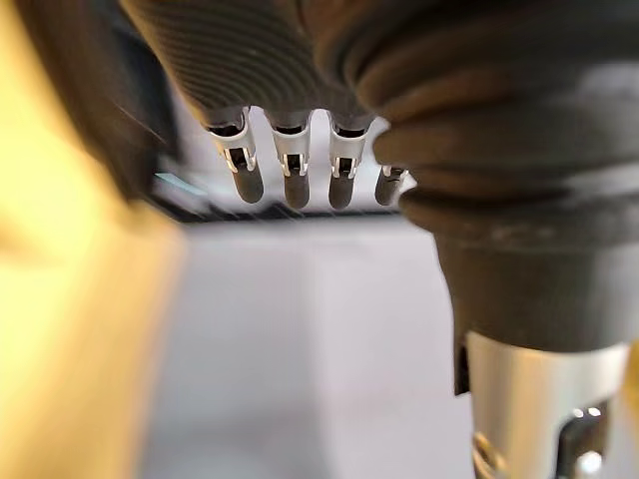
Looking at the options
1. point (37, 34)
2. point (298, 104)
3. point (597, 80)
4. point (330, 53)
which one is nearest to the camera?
point (597, 80)

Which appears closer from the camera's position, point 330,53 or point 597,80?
point 597,80

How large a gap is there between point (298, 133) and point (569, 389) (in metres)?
0.128

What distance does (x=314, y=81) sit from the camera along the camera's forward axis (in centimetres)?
7.5

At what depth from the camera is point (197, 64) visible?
7.3cm

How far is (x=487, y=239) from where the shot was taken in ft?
0.166

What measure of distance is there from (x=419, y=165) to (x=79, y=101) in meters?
0.261

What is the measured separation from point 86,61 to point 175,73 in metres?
0.173

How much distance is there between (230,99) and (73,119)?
0.216m

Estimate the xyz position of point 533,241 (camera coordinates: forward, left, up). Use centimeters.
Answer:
(4.6, -3.2, 0.1)

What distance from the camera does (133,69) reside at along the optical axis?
10.78 inches

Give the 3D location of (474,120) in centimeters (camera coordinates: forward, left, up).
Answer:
(4.7, -2.3, 2.0)

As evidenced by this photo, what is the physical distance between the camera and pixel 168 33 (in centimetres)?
6.5

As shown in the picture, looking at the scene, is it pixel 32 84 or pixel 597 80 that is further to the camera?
pixel 32 84

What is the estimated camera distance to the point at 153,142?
1.130 feet

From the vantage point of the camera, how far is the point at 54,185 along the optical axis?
0.675 feet

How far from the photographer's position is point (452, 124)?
0.164 ft

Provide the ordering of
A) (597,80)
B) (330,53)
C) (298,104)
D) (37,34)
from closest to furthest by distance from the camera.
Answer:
(597,80) → (330,53) → (298,104) → (37,34)

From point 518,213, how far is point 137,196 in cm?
36.2

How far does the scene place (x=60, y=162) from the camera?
0.692ft

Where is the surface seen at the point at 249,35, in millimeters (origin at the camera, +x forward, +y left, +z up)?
(63, 16, 45)

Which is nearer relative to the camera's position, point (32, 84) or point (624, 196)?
point (624, 196)

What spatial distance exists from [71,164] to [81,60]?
75 millimetres
